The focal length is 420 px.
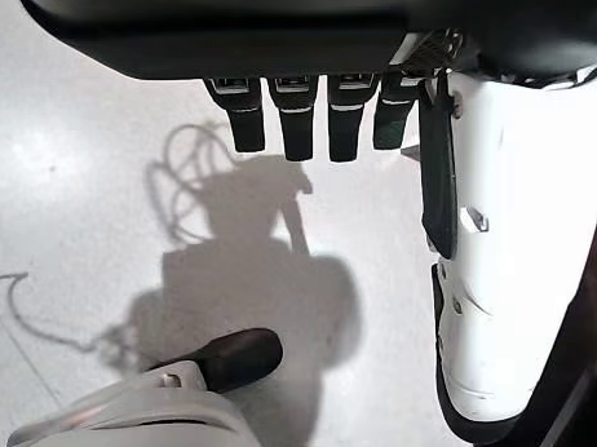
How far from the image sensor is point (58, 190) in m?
0.593

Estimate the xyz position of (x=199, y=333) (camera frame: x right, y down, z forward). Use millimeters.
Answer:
(-136, 152, 607)

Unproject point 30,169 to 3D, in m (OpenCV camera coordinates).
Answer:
(-0.373, -0.076, 0.598)

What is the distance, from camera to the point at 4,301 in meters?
0.613

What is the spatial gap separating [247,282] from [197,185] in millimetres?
154

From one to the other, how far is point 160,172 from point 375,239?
1.043 ft

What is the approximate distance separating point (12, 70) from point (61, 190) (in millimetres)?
188

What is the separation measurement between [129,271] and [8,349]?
204 millimetres

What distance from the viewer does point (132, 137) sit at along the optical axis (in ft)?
1.930

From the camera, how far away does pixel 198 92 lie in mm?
598

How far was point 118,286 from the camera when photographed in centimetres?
60.1

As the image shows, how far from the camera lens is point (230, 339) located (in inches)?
23.26

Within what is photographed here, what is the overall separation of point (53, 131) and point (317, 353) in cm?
47.8

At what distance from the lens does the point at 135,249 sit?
59.6 cm

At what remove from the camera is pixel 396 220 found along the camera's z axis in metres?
0.601

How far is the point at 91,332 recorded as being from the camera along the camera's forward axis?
60.7cm

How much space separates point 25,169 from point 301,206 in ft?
1.279

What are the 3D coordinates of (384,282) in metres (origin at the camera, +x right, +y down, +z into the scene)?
(0.124, 0.083, 0.600)
